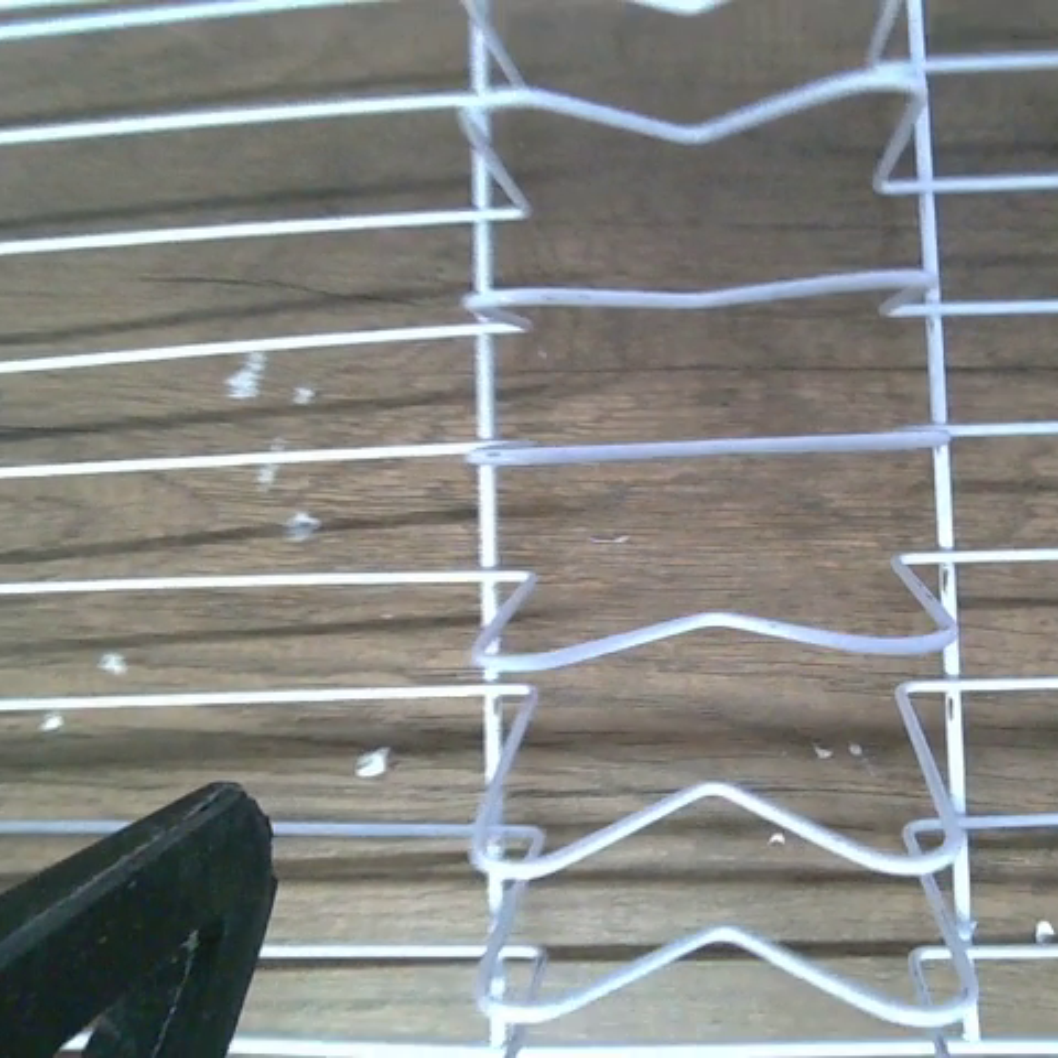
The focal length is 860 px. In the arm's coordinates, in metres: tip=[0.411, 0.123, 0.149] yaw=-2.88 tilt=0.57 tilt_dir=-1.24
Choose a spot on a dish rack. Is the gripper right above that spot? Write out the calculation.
Dish rack: at (512, 854)
Where the gripper would land: (692, 727)
Offset right in the picture: about -0.047 m
Offset up in the picture: about -0.033 m
Picture right, in the arm's axes = (cos(yaw), sin(yaw)) = (cos(-2.88), sin(-2.88)) = (-0.966, -0.259)
Picture up, in the arm's axes = (-sin(yaw), cos(yaw)) = (0.259, -0.966)
Move = offset right * picture right + offset up * picture up = -0.047 * (-0.966, -0.259) + (-0.033) * (0.259, -0.966) = (0.037, 0.044) m
New position = tip + move = (0.411, 0.123) + (0.037, 0.044) = (0.448, 0.167) m
Length of the move = sqrt(0.037^2 + 0.044^2) = 0.057 m
Lined up (within 0.02 m)? 0.057 >= 0.02, so no
